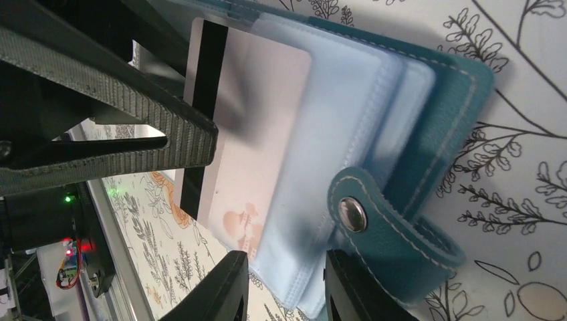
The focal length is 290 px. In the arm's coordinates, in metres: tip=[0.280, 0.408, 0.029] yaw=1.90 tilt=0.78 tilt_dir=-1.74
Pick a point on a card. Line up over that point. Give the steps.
Card: pixel (259, 68)
Spot straight below the gripper: (303, 258)
Error right in the image ≈ -0.015 m
Error up in the image ≈ 0.067 m
Image right, in the arm's axes = (cos(yaw), sin(yaw)) = (cos(1.90), sin(1.90)) = (-0.323, 0.946)
Image up, in the arm's axes = (-sin(yaw), cos(yaw)) = (-0.946, -0.323)
Move = error right × image right + error up × image up = -0.015 × (-0.323, 0.946) + 0.067 × (-0.946, -0.323) = (-0.059, -0.036) m
New position = tip + move = (0.280, 0.408) + (-0.059, -0.036) = (0.221, 0.372) m
Distance to move = √((-0.059)² + (-0.036)²) = 0.069 m
Already lined up (within 0.02 m)? 0.069 ≥ 0.02, so no
